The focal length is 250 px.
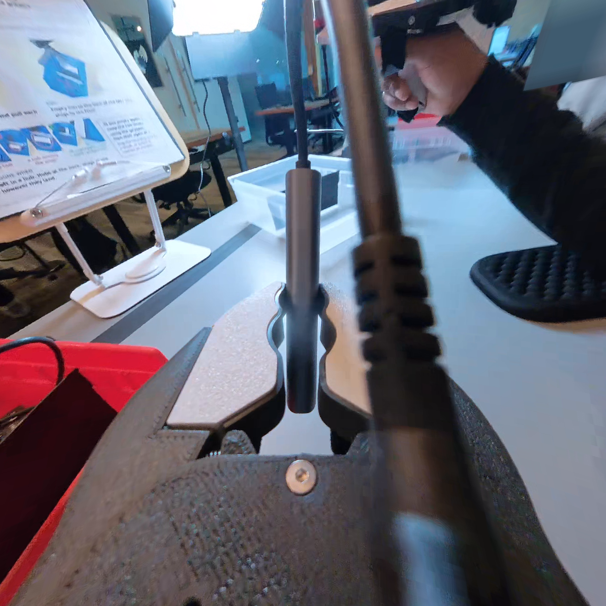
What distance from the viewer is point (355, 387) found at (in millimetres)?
73

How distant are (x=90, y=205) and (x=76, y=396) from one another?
0.277m

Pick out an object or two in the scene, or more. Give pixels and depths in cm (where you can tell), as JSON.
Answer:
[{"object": "slim grey USB hub", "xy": [302, 229], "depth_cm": 10.8}, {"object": "white stand", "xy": [141, 272], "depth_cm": 48.0}, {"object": "white tray", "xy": [259, 187]}]

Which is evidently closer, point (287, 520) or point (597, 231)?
point (287, 520)

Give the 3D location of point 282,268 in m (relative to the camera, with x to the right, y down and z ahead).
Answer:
(-0.035, -0.061, 0.447)

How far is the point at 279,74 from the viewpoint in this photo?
457.1 cm

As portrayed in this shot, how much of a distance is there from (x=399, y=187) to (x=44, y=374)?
2.477 ft

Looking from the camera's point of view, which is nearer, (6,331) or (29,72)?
(29,72)

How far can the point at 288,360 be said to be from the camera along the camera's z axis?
11.9cm

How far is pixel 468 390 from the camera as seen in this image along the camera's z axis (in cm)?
24.1

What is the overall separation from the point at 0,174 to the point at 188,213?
2.275m

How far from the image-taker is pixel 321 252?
1.513 ft

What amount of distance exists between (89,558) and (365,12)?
12.2 cm

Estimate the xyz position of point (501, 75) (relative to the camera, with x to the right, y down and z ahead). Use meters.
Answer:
(0.204, -0.234, 0.261)

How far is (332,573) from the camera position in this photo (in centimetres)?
3.9

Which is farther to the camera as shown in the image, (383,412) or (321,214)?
(321,214)

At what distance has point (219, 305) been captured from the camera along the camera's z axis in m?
0.391

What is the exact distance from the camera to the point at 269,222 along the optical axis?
21.37 inches
